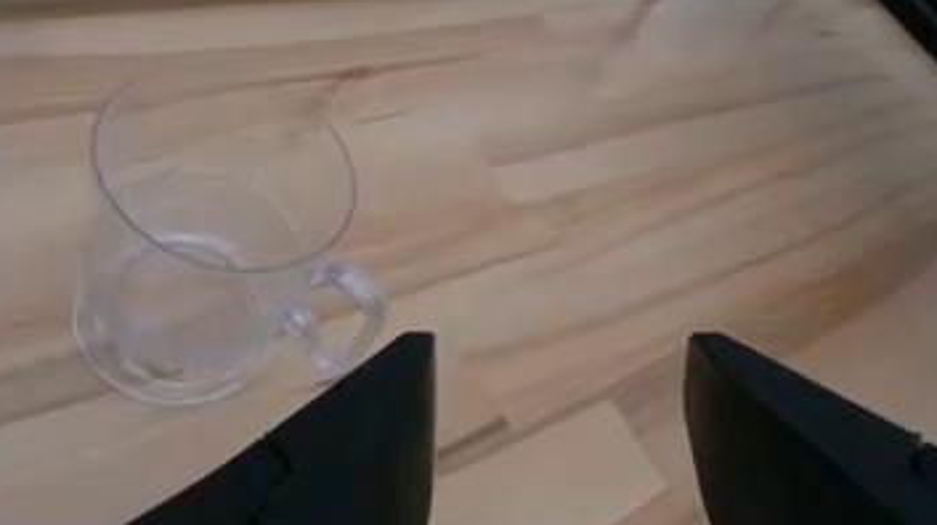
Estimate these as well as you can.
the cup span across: 10.4 centimeters
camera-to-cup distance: 33.7 centimeters
